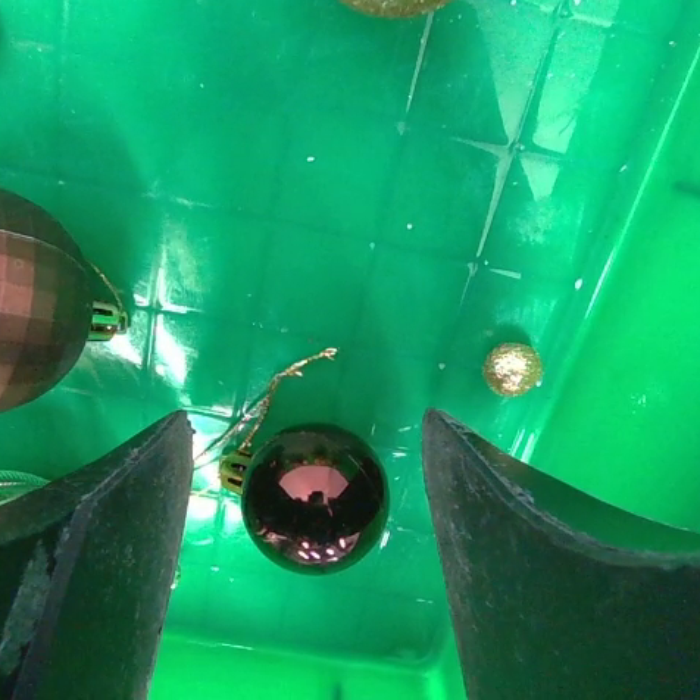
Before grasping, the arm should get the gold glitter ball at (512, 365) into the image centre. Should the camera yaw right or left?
Right.

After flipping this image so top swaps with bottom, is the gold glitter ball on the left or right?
Right.

